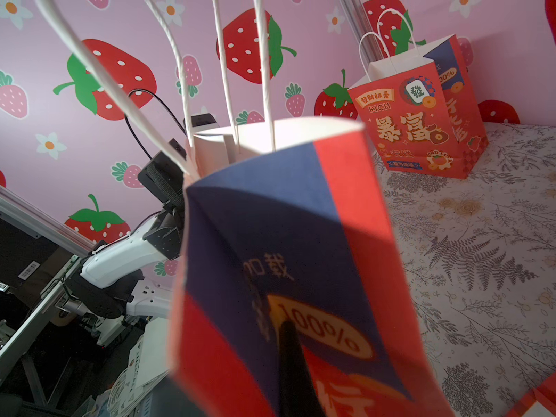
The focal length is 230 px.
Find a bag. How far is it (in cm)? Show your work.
Position in the image: (417, 107)
Endpoints: (398, 54), (440, 176)
Apparent size = sqrt((440 - 398)^2 + (176 - 54)^2) = 129 px
Real size ≈ 28.6 cm
Depth = focal length * real size / apparent size = 230 * 28.6 / 129 = 51.0 cm
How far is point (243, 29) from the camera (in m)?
0.633
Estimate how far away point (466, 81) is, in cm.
47.2
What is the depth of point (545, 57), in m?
0.433
